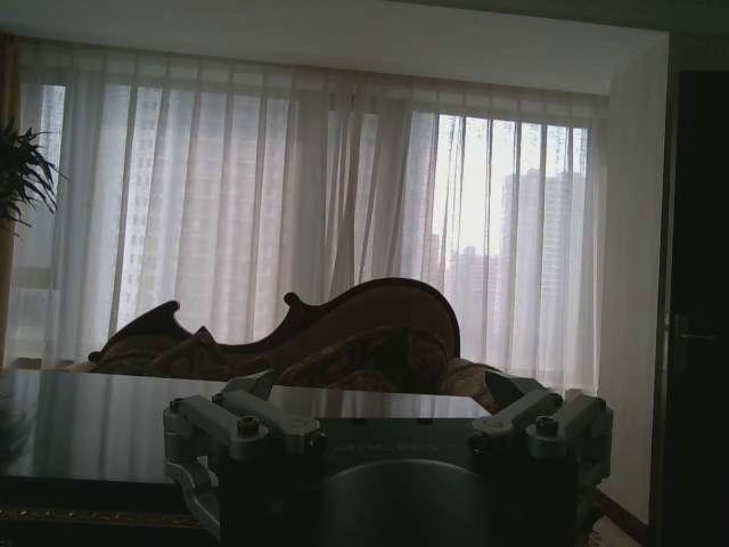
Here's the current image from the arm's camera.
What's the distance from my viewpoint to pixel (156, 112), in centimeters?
Around 261.7cm.
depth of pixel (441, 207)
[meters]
Estimated at 2.712m.
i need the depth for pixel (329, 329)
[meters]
2.008m.
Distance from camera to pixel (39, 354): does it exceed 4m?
No
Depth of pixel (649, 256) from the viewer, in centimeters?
Roughly 189.3cm from the viewpoint.
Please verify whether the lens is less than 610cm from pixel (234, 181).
Yes
